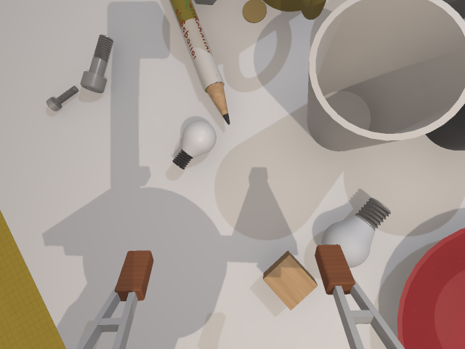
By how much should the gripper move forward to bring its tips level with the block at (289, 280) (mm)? Approximately 41mm.
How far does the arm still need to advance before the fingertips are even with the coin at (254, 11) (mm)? Approximately 194mm.
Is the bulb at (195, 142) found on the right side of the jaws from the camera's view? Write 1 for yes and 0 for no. 0
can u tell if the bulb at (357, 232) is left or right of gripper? Right.
